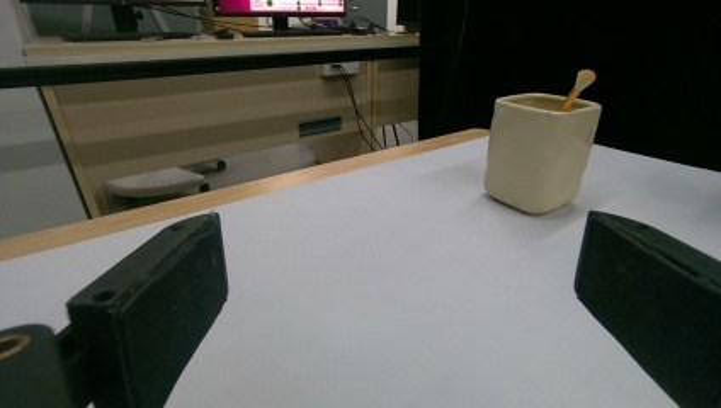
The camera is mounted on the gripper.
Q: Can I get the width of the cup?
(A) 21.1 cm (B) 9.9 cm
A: (B)
